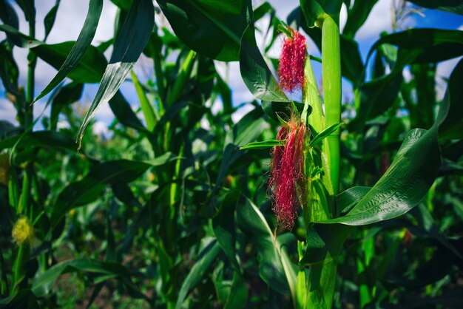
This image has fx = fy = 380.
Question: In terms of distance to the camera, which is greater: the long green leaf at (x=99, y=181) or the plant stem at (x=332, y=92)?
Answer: long green leaf

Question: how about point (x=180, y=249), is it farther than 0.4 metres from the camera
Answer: yes

